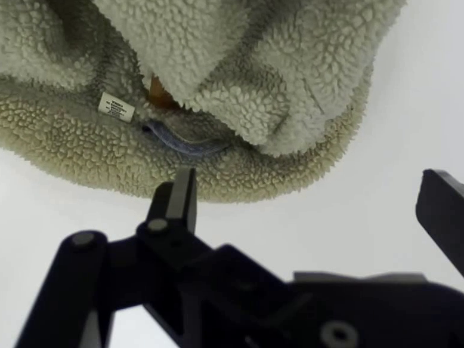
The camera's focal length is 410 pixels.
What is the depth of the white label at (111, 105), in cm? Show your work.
Physical span ≈ 2.7 cm
Edge pixels: (99, 101), (133, 114)
Span in pixels = sqrt((133 - 99)^2 + (114 - 101)^2) = 36 px
Distance = focal length * physical span / span in pixels = 410 * 2.7 / 36 = 30.8 cm
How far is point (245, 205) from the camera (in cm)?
37.0
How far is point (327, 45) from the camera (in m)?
0.204
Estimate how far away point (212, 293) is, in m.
0.088
